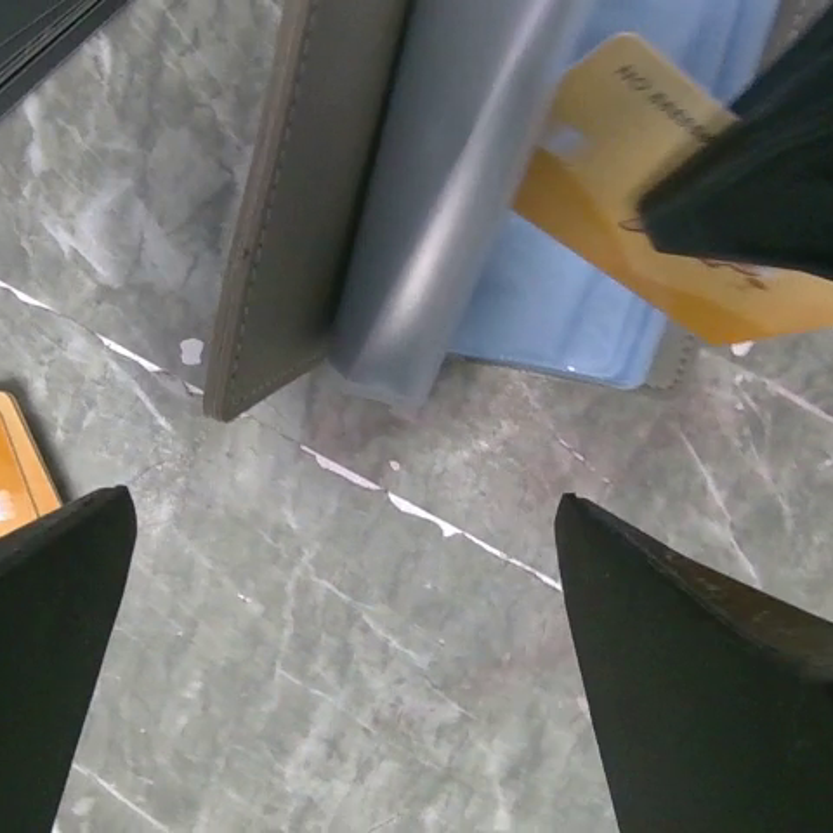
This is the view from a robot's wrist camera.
I need the approach-axis distance from the fingertips to the orange card @ x=597, y=195. (in cm) Answer: 4.6 cm
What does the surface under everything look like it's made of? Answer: Marble or marble-patterned material
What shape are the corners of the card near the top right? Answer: Rounded
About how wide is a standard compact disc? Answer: A standard compact disc is about 12 centimetres across.
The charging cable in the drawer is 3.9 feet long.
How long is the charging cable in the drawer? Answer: 3.9 feet
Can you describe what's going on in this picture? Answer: A dark gripper is holding a yellow and orange card beside an open grey holder with a light blue inside. They are on a grey-green marbled surface with pale veins. Part of another orange item shows at the left edge, and something dark is in the top left corner.
